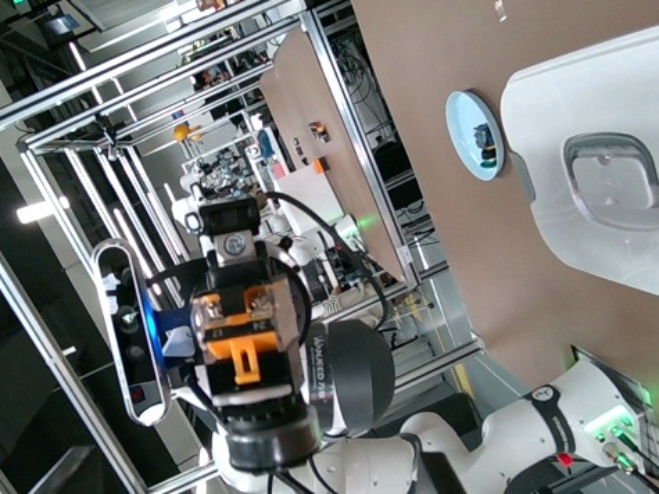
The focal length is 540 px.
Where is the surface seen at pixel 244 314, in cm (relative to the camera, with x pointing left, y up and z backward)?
(3.5, -2.7, -21.7)

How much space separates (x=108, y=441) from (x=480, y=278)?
3.796ft

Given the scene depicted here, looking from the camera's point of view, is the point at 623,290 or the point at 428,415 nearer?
the point at 623,290

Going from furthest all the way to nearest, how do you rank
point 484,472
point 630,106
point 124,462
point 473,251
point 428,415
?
point 124,462
point 473,251
point 428,415
point 484,472
point 630,106

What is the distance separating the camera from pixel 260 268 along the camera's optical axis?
0.808ft

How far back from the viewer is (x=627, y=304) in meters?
0.86

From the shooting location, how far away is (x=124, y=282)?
34.8 cm

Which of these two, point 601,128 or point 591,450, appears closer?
point 601,128

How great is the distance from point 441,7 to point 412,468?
829 millimetres

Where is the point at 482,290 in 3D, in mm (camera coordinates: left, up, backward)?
(-416, -121, -1491)

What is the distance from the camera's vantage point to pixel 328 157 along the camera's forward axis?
9.456ft

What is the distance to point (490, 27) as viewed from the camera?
0.89 metres

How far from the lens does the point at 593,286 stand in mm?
936

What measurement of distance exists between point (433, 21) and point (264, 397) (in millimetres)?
1009

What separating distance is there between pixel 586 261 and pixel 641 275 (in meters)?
0.08

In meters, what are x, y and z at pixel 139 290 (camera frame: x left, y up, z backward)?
(0.126, -0.029, -0.348)

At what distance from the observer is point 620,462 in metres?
0.97

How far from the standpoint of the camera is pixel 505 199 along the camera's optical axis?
1.11 metres

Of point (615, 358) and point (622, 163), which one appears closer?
point (622, 163)

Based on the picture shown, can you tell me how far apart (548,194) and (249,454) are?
1.704 feet

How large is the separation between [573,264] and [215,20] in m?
1.22

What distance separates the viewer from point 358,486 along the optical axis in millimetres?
838

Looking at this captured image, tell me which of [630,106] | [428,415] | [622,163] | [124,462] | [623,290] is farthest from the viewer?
[124,462]
